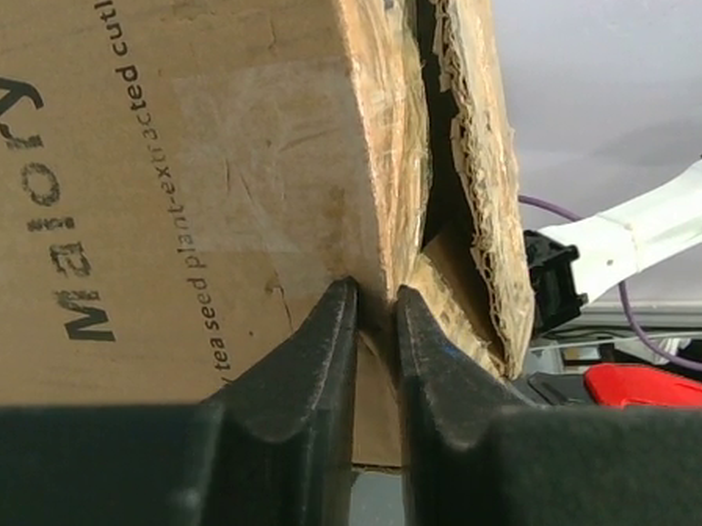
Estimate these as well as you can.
| the express box at pixel 176,141 lateral position vs fingertips | left 2 inches |
| remaining fingertip advance to the express box at pixel 176,141 | 1 inch |
